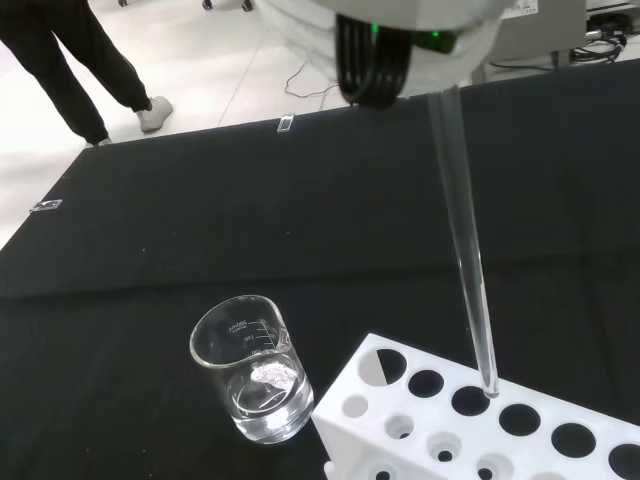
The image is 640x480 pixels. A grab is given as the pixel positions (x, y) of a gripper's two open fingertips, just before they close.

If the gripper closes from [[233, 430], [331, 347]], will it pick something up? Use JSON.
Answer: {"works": false, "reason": "slips"}

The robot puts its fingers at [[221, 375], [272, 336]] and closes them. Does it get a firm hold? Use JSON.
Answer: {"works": false, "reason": "too_narrow"}

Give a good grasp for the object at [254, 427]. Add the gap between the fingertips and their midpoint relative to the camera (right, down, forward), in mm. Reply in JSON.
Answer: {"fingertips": [[193, 386], [301, 327]], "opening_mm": 89, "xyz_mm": [-55, 85, 450]}

